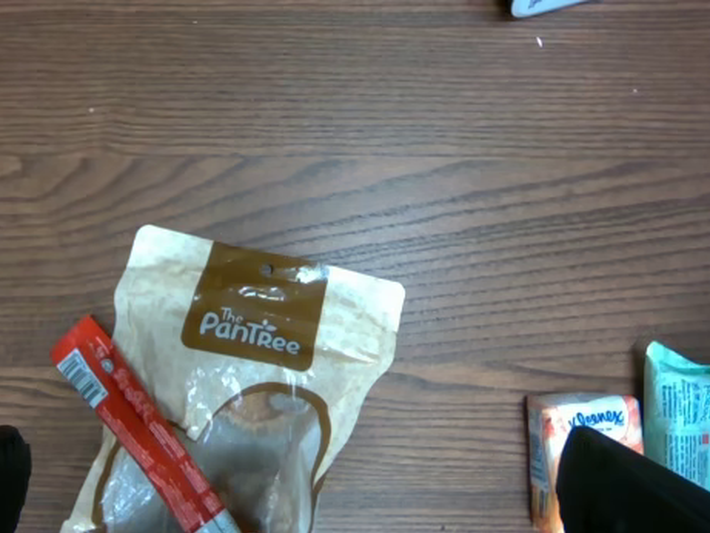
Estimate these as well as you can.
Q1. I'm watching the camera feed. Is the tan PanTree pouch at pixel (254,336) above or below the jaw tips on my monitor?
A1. above

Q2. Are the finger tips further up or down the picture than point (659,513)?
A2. up

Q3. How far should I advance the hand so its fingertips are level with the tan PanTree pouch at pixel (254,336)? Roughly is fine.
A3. 15 cm

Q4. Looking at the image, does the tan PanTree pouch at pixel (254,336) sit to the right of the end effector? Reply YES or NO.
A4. NO

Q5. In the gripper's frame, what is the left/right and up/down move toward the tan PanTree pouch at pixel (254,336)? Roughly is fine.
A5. left: 2 cm, down: 7 cm

